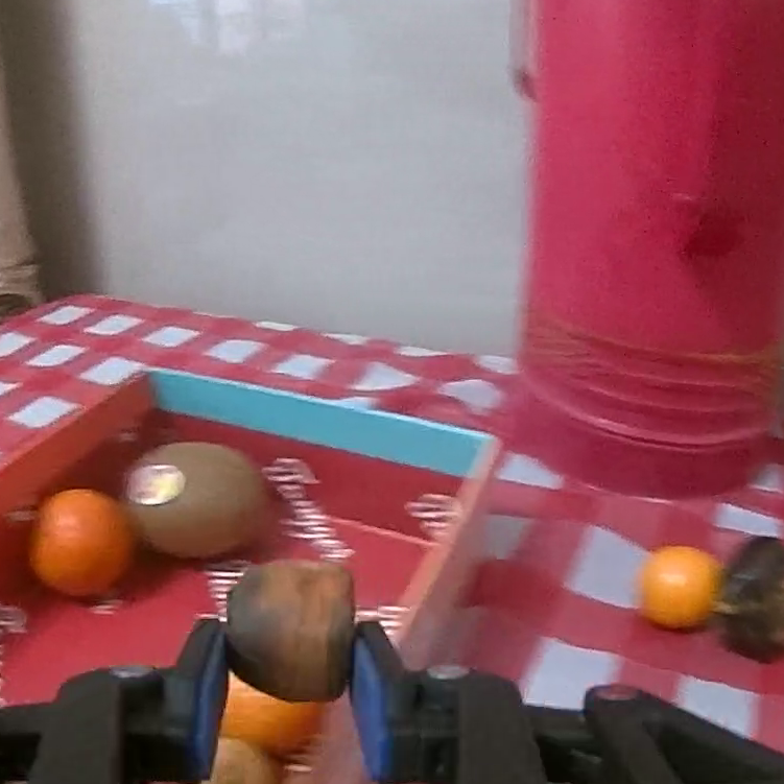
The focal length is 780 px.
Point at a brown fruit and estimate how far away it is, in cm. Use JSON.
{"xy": [292, 630], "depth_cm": 12.6}
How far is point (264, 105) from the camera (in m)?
0.533
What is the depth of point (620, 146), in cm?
28.4
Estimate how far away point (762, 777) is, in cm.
6.6
